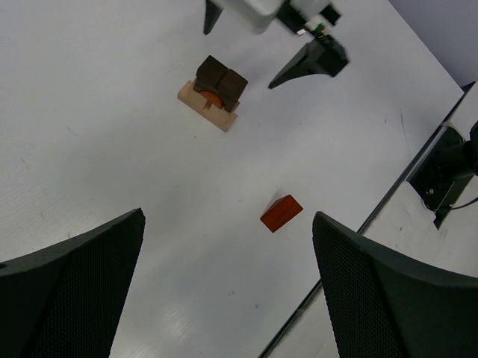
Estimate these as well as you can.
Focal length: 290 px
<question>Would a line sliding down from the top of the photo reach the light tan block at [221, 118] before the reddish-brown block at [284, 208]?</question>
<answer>yes</answer>
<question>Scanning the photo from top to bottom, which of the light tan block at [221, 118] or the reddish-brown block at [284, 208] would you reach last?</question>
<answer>the reddish-brown block</answer>
